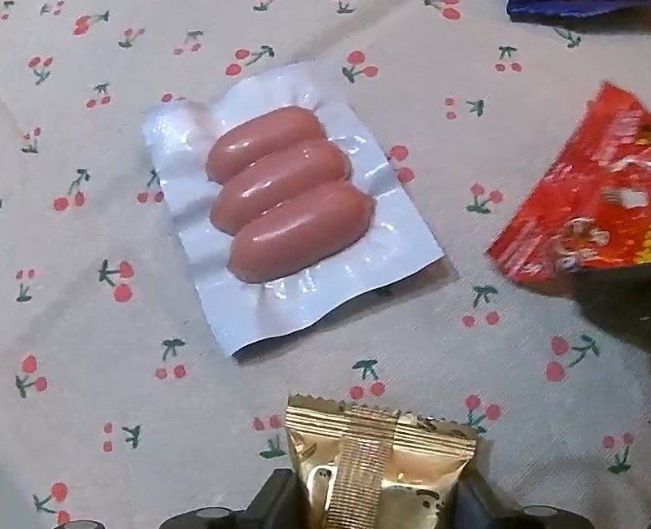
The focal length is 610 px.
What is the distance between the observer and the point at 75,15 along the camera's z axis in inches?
9.49

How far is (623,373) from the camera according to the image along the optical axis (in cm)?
16.1

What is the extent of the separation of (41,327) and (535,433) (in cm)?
16.0

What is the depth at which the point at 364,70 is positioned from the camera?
208 mm

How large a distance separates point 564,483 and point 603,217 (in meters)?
0.075

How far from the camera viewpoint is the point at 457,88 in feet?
0.663

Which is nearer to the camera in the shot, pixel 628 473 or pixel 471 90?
pixel 628 473

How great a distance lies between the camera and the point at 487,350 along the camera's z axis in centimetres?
16.9

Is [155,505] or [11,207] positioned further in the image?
[11,207]

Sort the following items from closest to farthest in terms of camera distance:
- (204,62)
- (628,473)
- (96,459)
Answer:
(628,473) → (96,459) → (204,62)

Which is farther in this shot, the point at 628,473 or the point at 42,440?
the point at 42,440

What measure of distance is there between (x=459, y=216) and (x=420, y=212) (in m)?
0.012

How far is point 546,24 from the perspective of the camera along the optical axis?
0.210 meters

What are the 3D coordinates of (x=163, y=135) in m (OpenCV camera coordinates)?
(-0.055, -0.045, 0.200)

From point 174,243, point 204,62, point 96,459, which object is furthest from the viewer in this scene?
point 204,62

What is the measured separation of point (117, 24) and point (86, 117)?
0.049 metres

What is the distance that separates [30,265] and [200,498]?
0.101 m

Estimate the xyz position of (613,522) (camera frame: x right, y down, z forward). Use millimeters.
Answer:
(81, 71, 146)

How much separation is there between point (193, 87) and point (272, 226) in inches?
2.95

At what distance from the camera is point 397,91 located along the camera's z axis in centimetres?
20.4

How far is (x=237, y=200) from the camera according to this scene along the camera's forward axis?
181 millimetres

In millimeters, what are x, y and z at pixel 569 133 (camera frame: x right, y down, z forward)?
(81, -47, 192)

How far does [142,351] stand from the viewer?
181 millimetres
